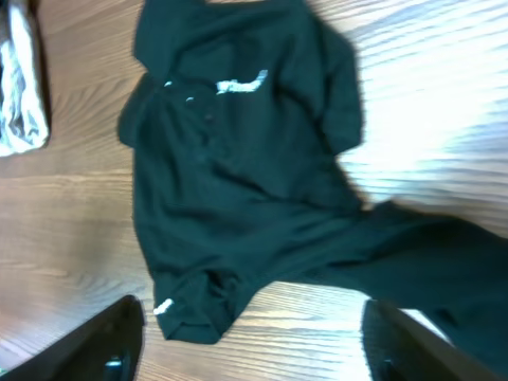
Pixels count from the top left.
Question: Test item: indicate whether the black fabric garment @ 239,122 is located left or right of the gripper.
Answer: Left

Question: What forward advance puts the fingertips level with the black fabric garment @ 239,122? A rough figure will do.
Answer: Approximately 0.25 m

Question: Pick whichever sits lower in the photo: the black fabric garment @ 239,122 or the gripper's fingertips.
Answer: The gripper's fingertips

